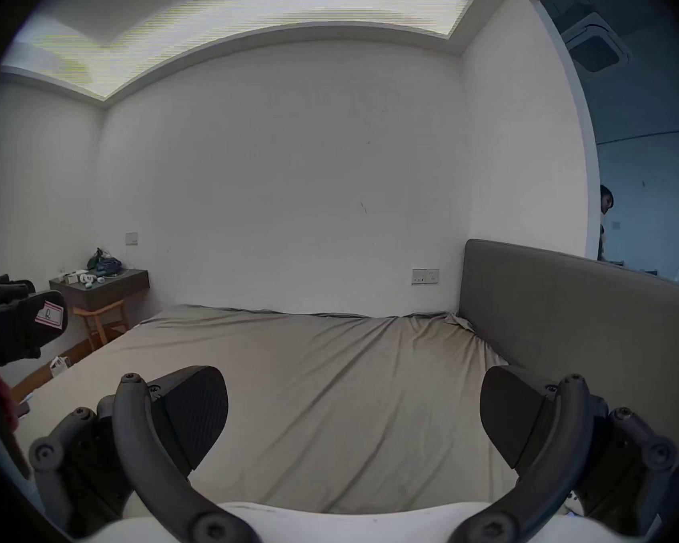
1. What's the depth to point (481, 183)?
1) 42.7 inches
2) 19.6 inches
1) 42.7 inches
2. depth from camera for point (430, 255)
1) 14.6 inches
2) 95.3 inches
3) 51.0 inches
4) 27.3 inches
3) 51.0 inches
3. Tell me the distance from the viewpoint to point (320, 314).
1) 83.9 inches
2) 54.6 inches
3) 35.5 inches
4) 128.8 inches
2) 54.6 inches
4. distance from camera to point (438, 166)?
1) 46.4 inches
2) 21.9 inches
1) 46.4 inches
